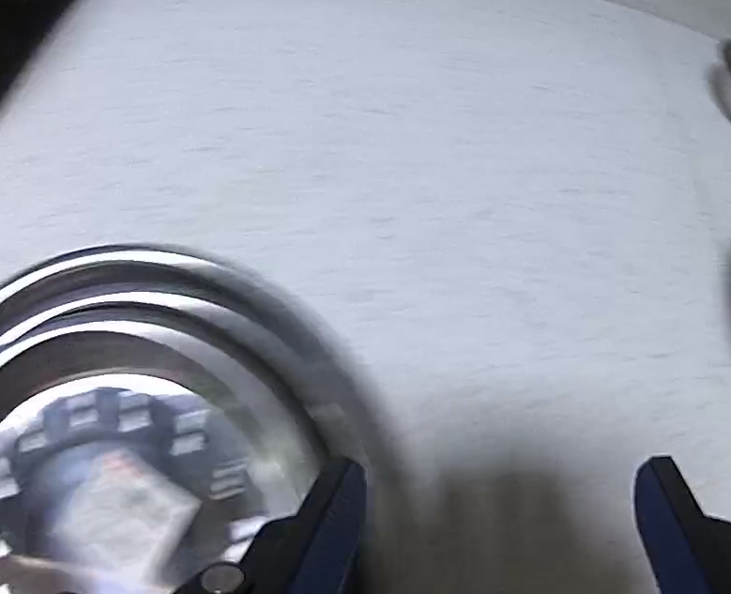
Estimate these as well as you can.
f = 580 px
Q: Depth comparison between the spot at (616, 294) and the spot at (163, 589): which is farther?
A: the spot at (616, 294)
Q: Which one is more in the foreground, the spot at (418, 424) or the spot at (210, 195)?
A: the spot at (418, 424)
Q: The spot at (723, 93) closer than the spot at (424, 241)? (yes/no)
A: no
Q: depth from camera for the spot at (507, 528)
A: 18.1 cm
Q: I need the actual distance from the spot at (418, 424) to the spot at (723, 93), not the on-screen one.
A: 34.1 cm
